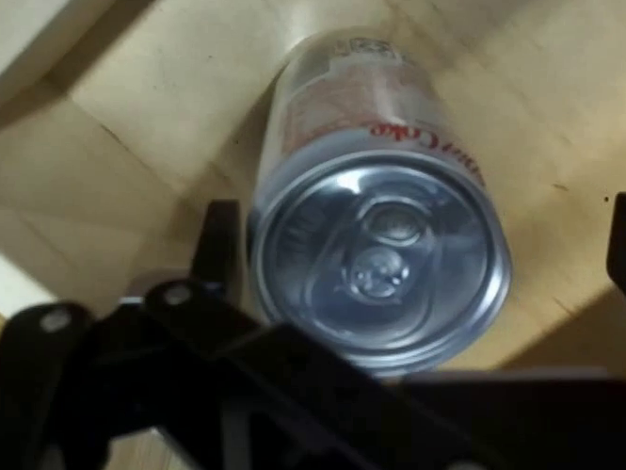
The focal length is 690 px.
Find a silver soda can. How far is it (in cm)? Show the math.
Position in the image: (377, 235)
Endpoints: (250, 249), (475, 163)
Apparent size = √((475 − 250)² + (249 − 163)²) = 241 px
Physical size ≈ 5.2 cm
Distance from the camera = focal length × physical size ÷ apparent size = 690 × 5.2 ÷ 241 = 14.9 cm
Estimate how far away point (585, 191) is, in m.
0.246
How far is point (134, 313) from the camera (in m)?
0.118
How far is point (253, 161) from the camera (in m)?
0.244
